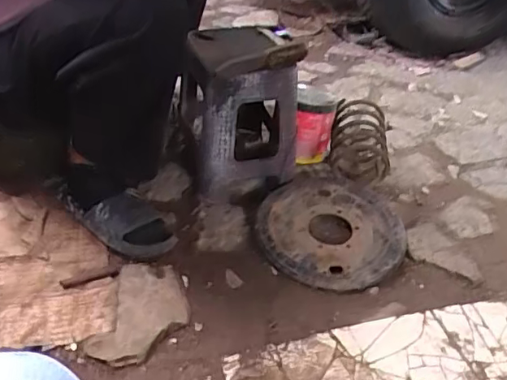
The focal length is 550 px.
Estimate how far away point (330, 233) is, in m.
1.139
